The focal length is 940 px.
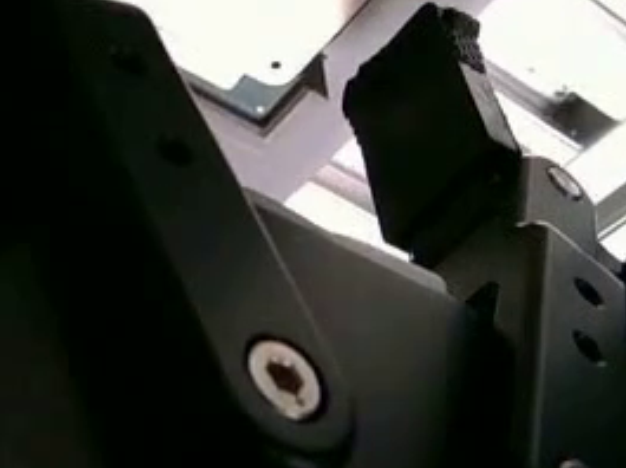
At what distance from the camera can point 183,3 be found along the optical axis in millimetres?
145

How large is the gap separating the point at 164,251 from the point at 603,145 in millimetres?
149

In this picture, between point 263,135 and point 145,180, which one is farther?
point 263,135

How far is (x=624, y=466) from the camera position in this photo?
0.090m

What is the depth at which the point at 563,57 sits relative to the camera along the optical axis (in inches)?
7.32

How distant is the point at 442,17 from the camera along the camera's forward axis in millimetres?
148

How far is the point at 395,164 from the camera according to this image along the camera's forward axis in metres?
0.139

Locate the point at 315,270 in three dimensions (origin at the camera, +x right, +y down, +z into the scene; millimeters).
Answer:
(0, 3, 94)

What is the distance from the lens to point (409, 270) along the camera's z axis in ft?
0.350

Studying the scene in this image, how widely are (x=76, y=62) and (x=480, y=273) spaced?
55 millimetres

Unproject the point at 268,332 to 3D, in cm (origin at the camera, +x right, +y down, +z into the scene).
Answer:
(-0.4, 0.7, 7.3)

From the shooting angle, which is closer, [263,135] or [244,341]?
[244,341]

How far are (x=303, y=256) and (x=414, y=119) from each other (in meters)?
0.053

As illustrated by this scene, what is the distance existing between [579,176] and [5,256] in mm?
157

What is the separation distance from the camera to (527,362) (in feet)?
0.307

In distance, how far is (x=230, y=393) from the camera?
0.066 m

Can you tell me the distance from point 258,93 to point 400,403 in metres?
0.085

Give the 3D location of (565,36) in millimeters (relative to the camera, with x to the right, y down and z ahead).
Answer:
(47, -38, 182)

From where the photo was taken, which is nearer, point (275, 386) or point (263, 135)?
point (275, 386)

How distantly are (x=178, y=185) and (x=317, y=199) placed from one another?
0.432ft

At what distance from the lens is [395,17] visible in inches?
6.34
